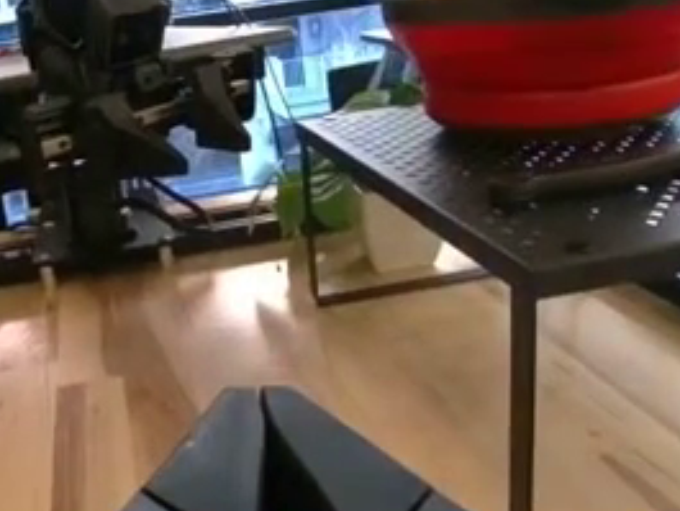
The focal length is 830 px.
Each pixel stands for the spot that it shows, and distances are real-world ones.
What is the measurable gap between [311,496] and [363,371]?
458 mm

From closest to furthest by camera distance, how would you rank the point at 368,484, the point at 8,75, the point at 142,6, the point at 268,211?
the point at 368,484 → the point at 142,6 → the point at 268,211 → the point at 8,75

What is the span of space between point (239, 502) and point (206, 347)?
50.7cm

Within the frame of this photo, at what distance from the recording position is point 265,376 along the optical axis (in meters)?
0.528

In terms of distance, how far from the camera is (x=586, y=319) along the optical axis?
1.954 ft

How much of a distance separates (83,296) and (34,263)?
7.2 centimetres

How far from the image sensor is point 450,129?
509mm

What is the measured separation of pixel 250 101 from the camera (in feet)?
2.022

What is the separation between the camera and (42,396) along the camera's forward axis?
51.3 centimetres

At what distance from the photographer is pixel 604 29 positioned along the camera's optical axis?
0.413m

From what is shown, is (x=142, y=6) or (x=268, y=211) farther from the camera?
(x=268, y=211)

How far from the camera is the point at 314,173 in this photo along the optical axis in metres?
0.709

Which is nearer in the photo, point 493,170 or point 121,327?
point 493,170

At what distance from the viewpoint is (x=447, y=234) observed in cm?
36.6

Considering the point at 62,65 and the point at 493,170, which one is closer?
the point at 493,170

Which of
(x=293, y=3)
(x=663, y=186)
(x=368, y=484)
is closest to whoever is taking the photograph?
(x=368, y=484)

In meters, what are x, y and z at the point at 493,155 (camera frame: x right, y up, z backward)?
(0.075, 0.050, -0.443)

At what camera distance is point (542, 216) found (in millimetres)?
349

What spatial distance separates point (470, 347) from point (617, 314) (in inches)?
4.41

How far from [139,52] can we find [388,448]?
320 mm

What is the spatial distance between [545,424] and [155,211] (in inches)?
17.38

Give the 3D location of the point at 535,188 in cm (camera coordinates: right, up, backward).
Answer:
(7.7, 2.7, -35.9)

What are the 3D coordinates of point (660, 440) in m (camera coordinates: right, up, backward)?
(0.160, -0.095, -0.458)
